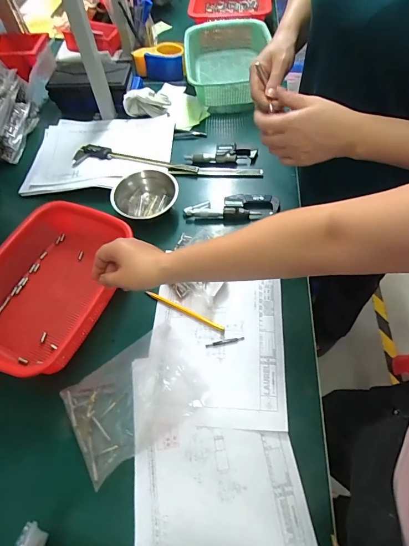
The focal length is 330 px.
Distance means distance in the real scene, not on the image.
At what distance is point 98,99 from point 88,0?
20.49 inches

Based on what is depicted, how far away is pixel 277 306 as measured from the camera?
0.544 metres

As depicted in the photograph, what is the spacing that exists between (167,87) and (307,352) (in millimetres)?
714

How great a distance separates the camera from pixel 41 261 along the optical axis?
1.990 ft

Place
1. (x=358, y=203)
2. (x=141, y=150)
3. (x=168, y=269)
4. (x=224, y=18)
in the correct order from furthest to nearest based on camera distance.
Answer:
(x=224, y=18) > (x=141, y=150) > (x=168, y=269) > (x=358, y=203)

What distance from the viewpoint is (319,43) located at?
41.5 centimetres

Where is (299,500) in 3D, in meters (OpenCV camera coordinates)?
(0.118, 0.283, 0.414)

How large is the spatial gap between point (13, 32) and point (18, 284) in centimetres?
72.6

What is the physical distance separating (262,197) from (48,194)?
1.436 ft

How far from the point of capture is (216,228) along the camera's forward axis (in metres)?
0.645

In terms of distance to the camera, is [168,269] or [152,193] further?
[152,193]

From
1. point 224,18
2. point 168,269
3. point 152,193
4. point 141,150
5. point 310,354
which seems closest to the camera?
point 168,269

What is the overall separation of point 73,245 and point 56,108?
1.462 feet

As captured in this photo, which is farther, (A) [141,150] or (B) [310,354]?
(A) [141,150]

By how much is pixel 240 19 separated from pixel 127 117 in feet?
1.282

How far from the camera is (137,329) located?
0.553m

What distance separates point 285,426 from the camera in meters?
0.455

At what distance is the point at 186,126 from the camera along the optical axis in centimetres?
77.6

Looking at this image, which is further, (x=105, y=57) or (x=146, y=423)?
(x=105, y=57)

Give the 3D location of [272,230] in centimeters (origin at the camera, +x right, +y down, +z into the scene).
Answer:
(6.8, -4.3, 33.5)

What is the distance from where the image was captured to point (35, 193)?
0.682 meters

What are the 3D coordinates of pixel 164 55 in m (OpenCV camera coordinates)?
(-0.099, -0.542, 0.831)

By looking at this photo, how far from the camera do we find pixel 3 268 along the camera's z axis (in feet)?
1.851
